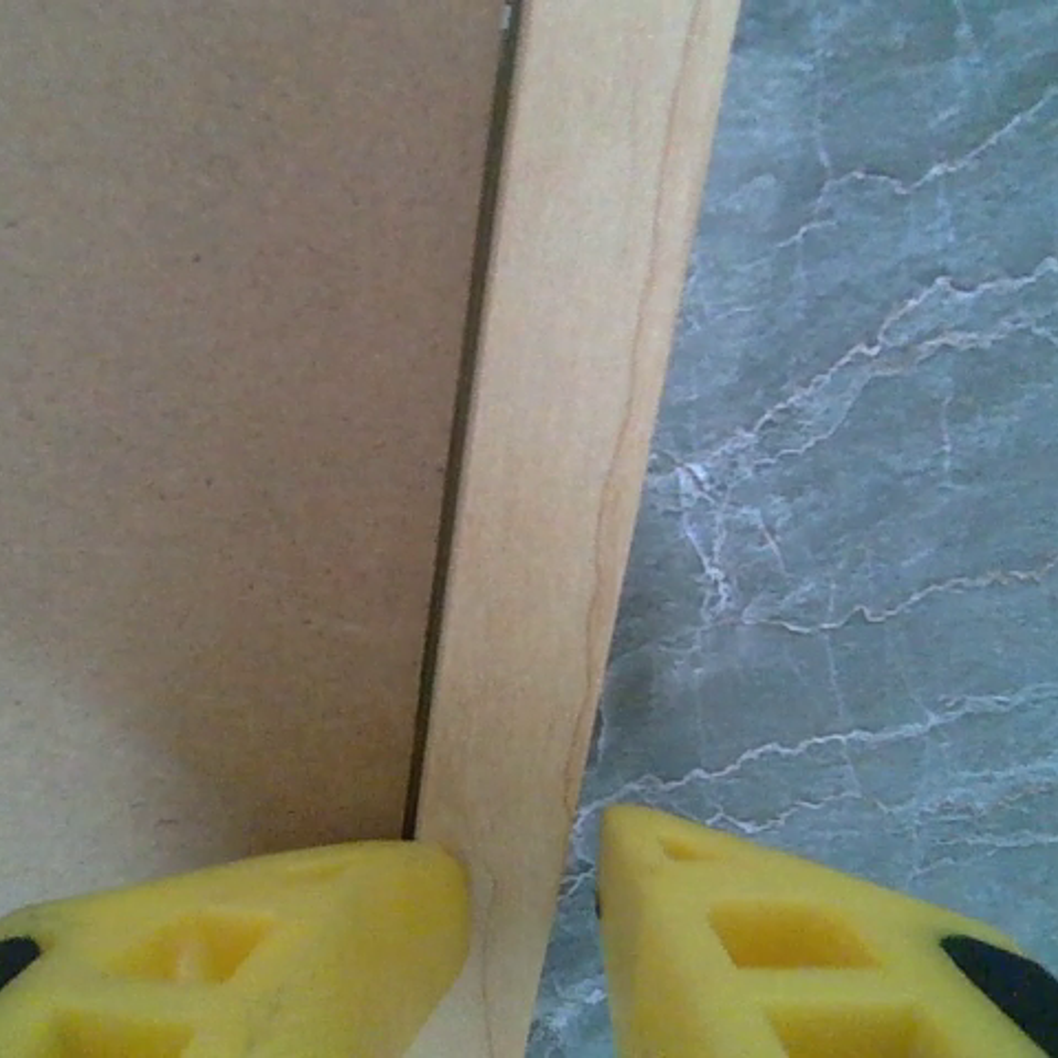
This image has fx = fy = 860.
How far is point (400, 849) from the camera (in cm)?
8.1
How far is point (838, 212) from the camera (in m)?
0.082
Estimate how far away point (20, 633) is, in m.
0.075
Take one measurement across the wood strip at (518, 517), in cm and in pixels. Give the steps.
Actual span ≈ 1.5 cm
Opposite edges: (457, 507), (628, 535)
Span in the image = √((628 - 457)² + (535 - 507)²) = 173 px
